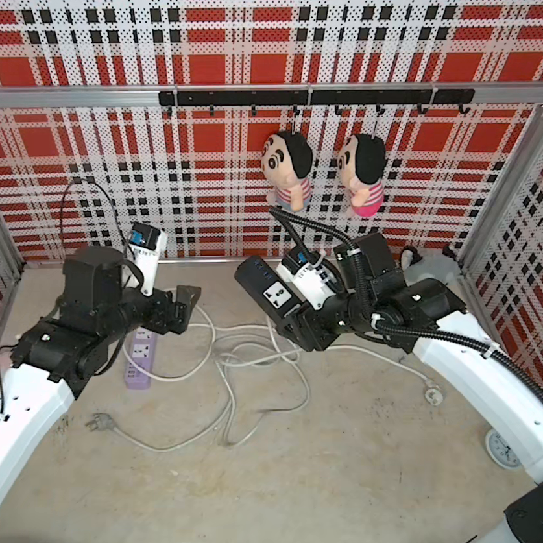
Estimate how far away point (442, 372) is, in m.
0.530
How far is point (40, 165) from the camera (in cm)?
105.5
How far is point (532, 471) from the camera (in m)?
0.457
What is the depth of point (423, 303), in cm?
54.1
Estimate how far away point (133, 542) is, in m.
0.817
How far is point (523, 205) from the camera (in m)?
1.061
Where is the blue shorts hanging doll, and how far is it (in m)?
(287, 159), 0.926 m
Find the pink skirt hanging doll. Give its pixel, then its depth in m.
(362, 163), 0.942 m
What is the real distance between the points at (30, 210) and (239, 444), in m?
0.750
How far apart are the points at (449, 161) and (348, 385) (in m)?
0.547
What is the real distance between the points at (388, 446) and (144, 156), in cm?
79.0
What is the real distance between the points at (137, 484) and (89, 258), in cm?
50.5
